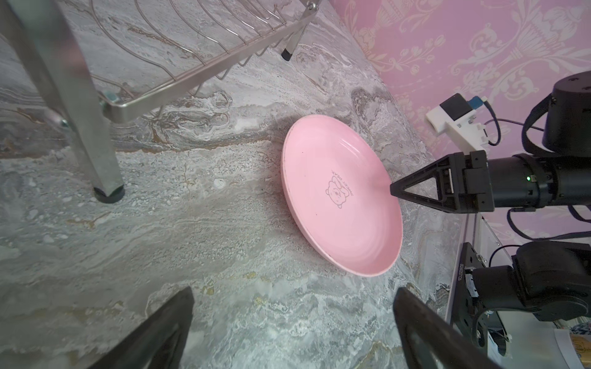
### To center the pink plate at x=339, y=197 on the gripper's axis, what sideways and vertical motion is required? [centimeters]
6.4 right, 5.5 down

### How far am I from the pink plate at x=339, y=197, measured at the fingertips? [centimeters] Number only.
19.5

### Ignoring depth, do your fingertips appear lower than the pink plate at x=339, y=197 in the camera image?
Yes.

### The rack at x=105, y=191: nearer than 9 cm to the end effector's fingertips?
No.

